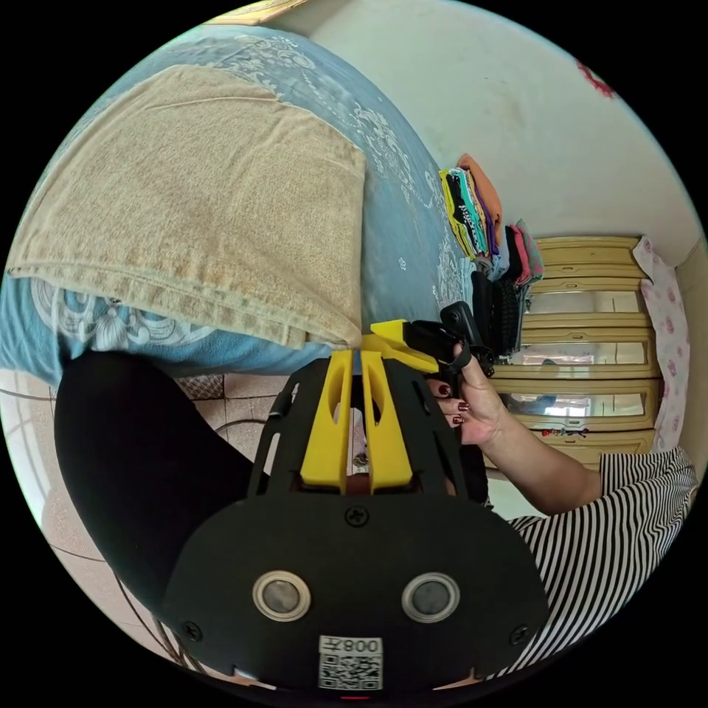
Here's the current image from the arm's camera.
How far back from the lens is the spot at pixel column 321, row 292 in metres? Tell me briefly.
Approximately 0.238 meters.
How far back from the lens is the spot at pixel column 530, row 370 in metres? Tell me briefly.
Approximately 1.644 meters.
How far back from the lens is the spot at pixel column 502, row 254 in metres? Tell me briefly.
Approximately 1.219 meters.
How far back from the lens is the spot at pixel column 342, row 324 in metres? Tell me briefly.
Approximately 0.229 meters.
How far back from the lens is the spot at pixel column 414, row 455 in metres? Tell me briefly.
Approximately 0.069 meters.
How far back from the lens is the spot at pixel column 284, row 220 in metres? Tell me briefly.
Approximately 0.202 meters.
Now find how far the spot at pixel column 414, row 455 is from the spot at pixel column 502, row 254. [metres] Tell me briefly.
Around 1.790 meters, point to point.
So how far away from us is the spot at pixel column 186, row 353 in this picture in metres? Answer in a sentence.
The spot at pixel column 186, row 353 sits about 0.179 meters away.
